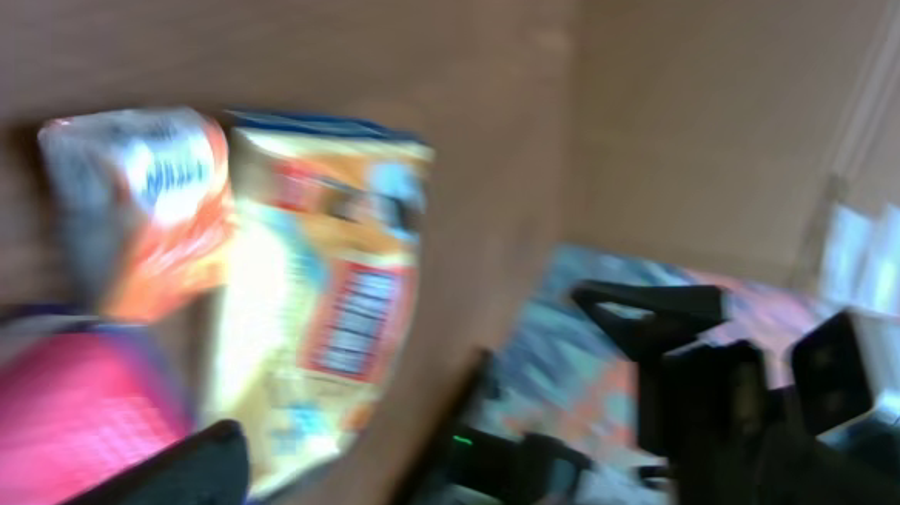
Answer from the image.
Operator: Is the packet at x=316, y=302 less than 10 in from where the fingers end? Return a boolean.
Robot: true
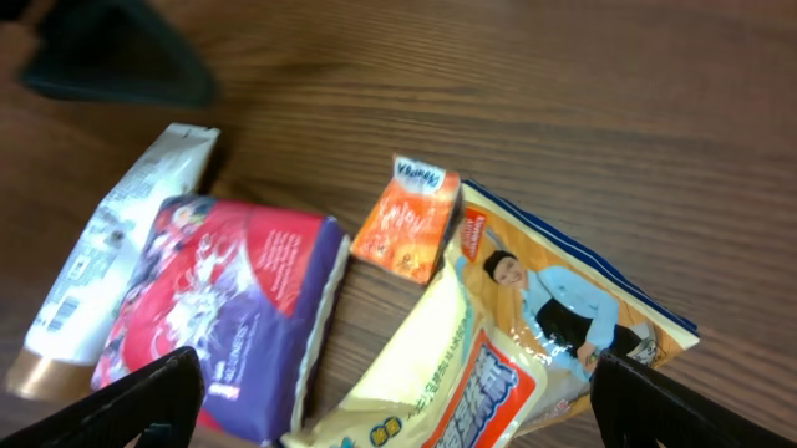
Operator: Is the small orange packet less than 5 in from where the fingers end? Return a boolean.
Robot: false
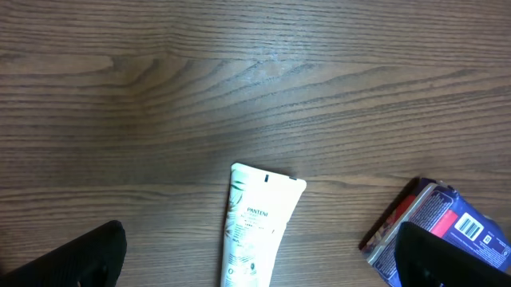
Operator: Is the tube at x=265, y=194 less than 3 in from where the fingers end? Return a boolean.
Robot: false
